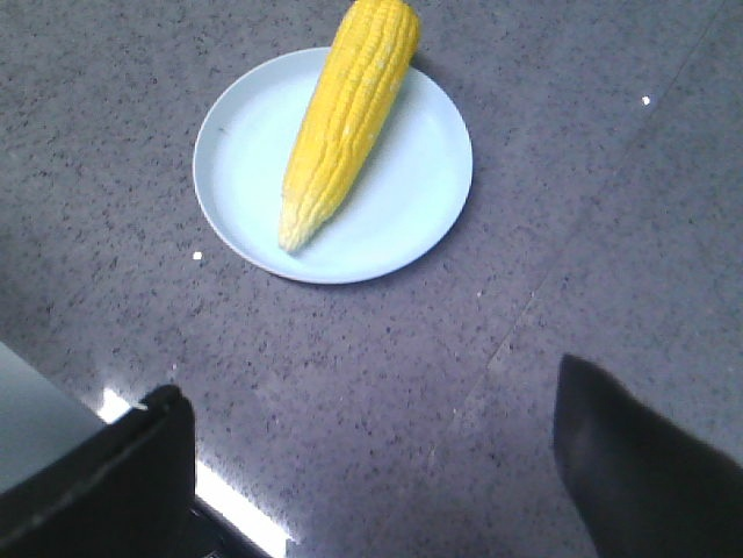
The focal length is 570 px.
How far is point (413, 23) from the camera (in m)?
0.376
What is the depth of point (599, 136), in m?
0.412
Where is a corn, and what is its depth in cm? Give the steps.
Position in the image: (375, 43)
Endpoints: (306, 110), (375, 138)
Size in pixels = √((375 − 306)² + (138 − 110)²) = 74 px
Actual size ≈ 4.7 cm
Distance = focal length × actual size / size in pixels = 570 × 4.7 / 74 = 36.2 cm
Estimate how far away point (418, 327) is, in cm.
35.5
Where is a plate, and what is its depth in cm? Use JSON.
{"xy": [406, 198], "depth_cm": 38.6}
